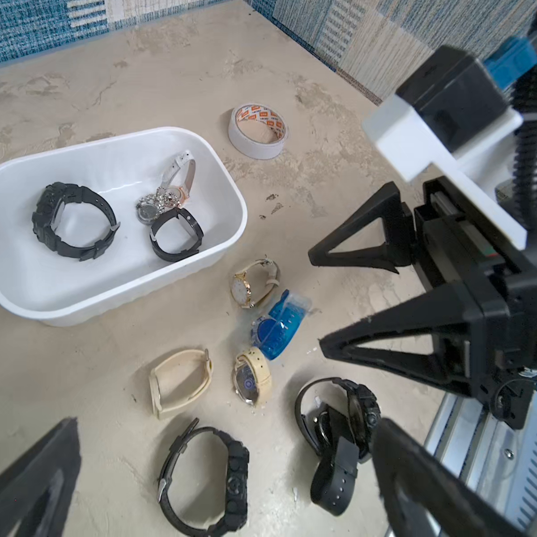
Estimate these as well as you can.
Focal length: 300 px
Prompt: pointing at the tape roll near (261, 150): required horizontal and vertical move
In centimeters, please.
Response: right 4.9 centimeters / up 2.5 centimeters

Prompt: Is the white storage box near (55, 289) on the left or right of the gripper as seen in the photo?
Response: left

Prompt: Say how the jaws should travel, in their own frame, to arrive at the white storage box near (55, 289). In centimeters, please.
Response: left 17.4 centimeters / down 7.5 centimeters / forward 19.7 centimeters

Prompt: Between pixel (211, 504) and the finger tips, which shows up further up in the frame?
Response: the finger tips

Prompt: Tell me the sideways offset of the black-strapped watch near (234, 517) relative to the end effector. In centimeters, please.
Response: right 0.5 centimeters

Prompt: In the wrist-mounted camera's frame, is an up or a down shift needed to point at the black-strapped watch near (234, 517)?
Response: down

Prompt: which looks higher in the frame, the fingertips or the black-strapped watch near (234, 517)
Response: the fingertips

